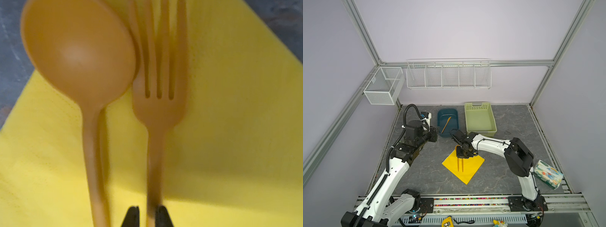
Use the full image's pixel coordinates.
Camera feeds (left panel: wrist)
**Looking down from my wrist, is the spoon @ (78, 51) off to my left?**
Yes

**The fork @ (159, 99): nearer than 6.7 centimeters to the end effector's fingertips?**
Yes

